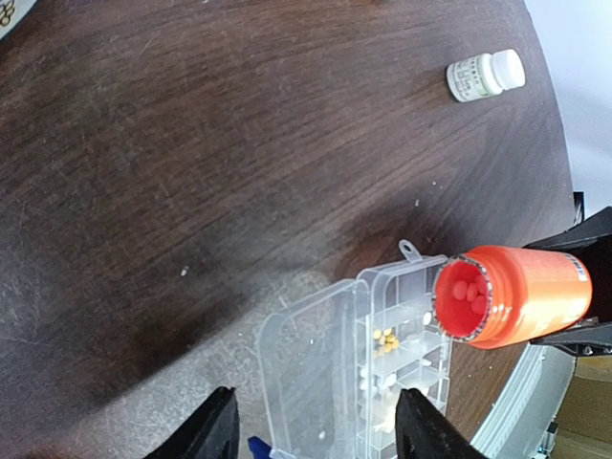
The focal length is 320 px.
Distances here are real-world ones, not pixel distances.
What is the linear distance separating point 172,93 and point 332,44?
83mm

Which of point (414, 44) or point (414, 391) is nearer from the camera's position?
point (414, 391)

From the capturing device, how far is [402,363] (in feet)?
0.541

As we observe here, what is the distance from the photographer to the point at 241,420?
123 mm

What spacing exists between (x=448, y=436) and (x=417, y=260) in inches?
4.22

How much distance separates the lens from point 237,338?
121 mm

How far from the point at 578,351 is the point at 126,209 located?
0.915ft

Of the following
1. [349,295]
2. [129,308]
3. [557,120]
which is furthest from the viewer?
[557,120]

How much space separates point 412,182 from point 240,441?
16.1cm

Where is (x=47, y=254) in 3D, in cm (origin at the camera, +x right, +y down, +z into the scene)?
(-8.7, 0.5, 8.0)

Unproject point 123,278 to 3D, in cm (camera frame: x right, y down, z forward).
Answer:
(-6.5, 1.3, 9.6)

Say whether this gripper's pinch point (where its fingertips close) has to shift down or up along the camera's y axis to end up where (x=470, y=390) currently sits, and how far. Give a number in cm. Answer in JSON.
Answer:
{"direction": "down", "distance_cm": 8.4}

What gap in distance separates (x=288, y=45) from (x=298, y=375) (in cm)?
14.9

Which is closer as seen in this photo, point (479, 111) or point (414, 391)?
point (414, 391)

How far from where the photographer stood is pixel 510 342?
0.131m

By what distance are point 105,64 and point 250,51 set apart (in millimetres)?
58

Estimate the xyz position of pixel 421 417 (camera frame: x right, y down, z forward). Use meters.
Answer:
(0.028, 0.047, 0.074)

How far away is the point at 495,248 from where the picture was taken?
0.458ft

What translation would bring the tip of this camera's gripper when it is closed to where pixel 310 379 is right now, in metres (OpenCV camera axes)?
(-0.003, 0.013, 0.049)

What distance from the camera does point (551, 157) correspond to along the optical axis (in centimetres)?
35.4

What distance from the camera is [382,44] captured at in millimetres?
158

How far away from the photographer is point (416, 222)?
17.8 cm

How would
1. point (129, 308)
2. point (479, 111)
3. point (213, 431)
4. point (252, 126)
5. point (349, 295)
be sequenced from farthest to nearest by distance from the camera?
point (479, 111) > point (349, 295) > point (252, 126) > point (129, 308) > point (213, 431)

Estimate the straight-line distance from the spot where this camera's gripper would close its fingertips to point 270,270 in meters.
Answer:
0.057

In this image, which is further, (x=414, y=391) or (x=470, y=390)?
(x=470, y=390)

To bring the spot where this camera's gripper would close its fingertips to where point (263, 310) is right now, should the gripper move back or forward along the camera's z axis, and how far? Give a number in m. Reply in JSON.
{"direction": "forward", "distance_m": 0.034}

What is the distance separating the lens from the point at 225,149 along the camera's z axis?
114mm
